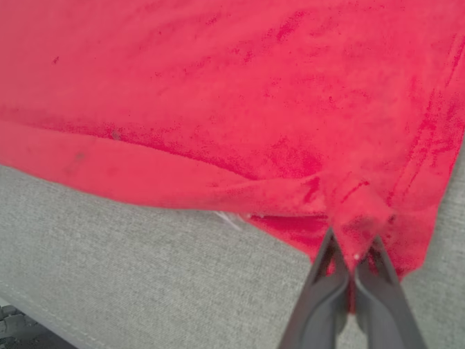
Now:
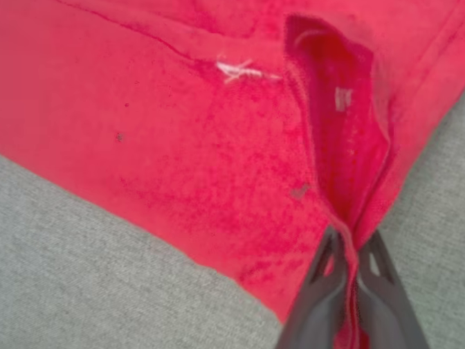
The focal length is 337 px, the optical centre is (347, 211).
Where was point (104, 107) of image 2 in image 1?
[221, 27]
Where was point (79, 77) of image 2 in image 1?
[200, 11]
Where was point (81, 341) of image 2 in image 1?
[196, 221]
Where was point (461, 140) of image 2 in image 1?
out of view
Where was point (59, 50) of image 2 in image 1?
out of view
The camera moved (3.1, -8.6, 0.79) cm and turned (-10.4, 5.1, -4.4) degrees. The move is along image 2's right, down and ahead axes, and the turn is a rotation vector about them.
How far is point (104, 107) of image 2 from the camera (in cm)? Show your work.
In image 1: (221, 27)
Lens distortion: small
Without the rotation = (221, 27) rotated by (10.4, -5.1, 4.4) degrees = (185, -85)
Disparity in y = -85 - 107 = -192 px
Pixels from centre = -85 - 211 = -296 px
Depth = (focal length * move down - pixels from centre * move ahead) / disparity = (337 * (-8.6) - (-296) * 0.79) / (-192) = (-2898.2 - (-233.84)) / (-192) = -2664.36 / (-192) = 13.9 cm
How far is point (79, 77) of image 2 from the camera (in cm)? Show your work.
In image 1: (200, 11)
Lens distortion: too large to triangulate
Depth by eye ≈ 14.0 cm
